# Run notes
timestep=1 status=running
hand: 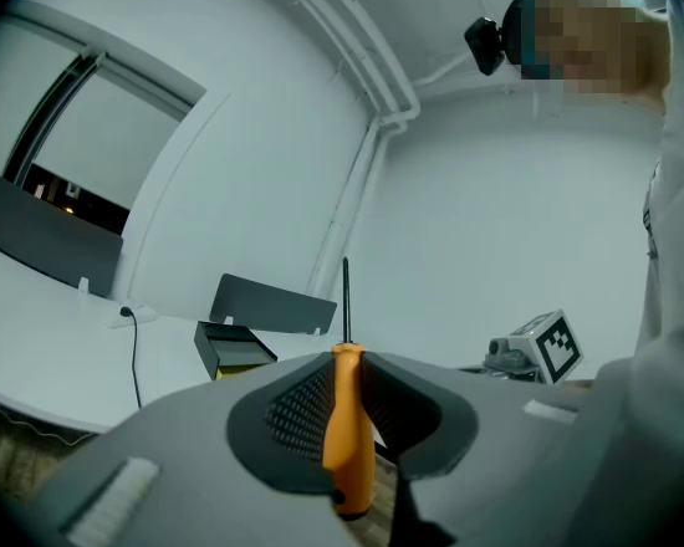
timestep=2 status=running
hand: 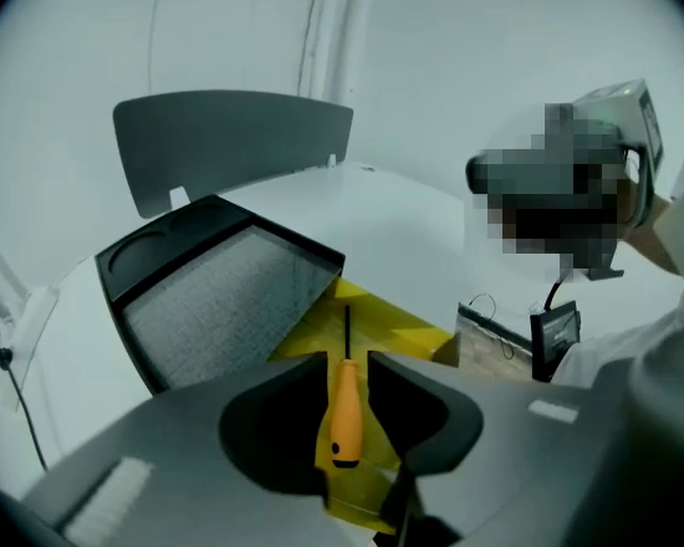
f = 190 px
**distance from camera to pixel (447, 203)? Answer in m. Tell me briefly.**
Around 0.67 meters.

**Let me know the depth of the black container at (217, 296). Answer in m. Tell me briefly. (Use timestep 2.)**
I'd say 0.16 meters.

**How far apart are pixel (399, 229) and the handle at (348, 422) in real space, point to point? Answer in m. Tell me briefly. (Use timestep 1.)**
approx 1.43 meters

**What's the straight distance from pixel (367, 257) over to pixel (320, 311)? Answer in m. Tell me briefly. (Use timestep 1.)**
~0.56 meters

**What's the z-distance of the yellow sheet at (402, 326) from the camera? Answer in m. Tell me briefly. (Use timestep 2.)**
Depth: 0.21 meters.

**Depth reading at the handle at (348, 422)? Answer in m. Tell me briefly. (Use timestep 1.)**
Roughly 0.10 meters from the viewpoint.

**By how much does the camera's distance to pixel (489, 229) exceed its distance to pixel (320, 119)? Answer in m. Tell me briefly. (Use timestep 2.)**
0.26 meters.

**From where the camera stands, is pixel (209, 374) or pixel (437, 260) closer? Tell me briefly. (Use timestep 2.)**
Pixel (209, 374) is the nearer one.

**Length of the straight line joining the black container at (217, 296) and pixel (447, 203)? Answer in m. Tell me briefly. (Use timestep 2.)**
I'd say 0.81 meters.

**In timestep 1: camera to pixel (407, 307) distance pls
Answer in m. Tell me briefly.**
The camera is 1.21 meters from pixel (407, 307).

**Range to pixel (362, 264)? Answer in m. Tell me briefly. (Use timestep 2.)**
0.32 meters, roughly.

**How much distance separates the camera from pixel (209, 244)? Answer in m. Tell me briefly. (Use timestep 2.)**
0.20 meters from the camera.

